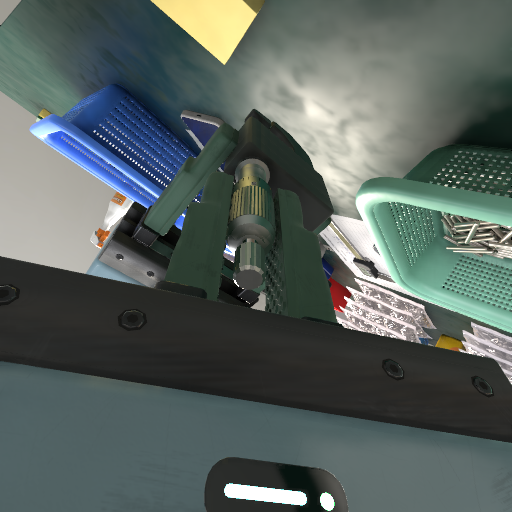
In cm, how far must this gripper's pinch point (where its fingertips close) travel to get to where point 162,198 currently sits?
6.6

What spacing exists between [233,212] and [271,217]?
0.014 metres

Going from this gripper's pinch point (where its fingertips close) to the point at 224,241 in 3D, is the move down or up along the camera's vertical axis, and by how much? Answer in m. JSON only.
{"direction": "down", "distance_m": 0.020}

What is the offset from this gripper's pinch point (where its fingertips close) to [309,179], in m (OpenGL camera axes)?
(0.033, 0.018, -0.039)

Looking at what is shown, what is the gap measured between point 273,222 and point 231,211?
0.054ft

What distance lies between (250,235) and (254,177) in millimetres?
37

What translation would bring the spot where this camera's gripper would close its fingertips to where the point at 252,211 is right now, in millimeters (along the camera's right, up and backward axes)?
(1, -9, 31)

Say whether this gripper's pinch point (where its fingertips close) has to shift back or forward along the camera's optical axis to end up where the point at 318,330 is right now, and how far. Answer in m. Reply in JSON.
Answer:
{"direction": "back", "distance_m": 0.081}

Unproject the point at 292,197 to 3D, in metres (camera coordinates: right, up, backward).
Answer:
(0.015, 0.024, -0.141)

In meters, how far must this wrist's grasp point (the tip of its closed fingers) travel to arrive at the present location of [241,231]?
0.038

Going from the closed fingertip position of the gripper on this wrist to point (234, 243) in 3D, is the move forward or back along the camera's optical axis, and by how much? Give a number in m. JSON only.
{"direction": "back", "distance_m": 0.032}

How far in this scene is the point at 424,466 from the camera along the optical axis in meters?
0.052

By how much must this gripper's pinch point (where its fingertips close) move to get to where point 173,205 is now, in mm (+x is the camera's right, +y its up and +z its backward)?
(-45, 5, -44)

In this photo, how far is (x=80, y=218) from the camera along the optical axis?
93.63 inches

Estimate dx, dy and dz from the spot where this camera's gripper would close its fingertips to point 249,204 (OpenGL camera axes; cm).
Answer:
(0.0, -0.6, 2.8)

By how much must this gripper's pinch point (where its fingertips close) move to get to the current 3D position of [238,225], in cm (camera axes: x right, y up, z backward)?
(-0.3, -1.4, 3.4)

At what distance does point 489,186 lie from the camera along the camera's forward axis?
218mm

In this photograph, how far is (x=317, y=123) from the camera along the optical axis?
32.6 cm

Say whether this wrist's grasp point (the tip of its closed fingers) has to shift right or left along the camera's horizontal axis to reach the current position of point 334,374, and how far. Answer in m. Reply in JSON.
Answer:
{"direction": "right", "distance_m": 0.017}

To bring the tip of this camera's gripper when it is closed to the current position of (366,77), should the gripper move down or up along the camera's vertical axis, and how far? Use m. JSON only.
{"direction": "up", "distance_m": 0.104}
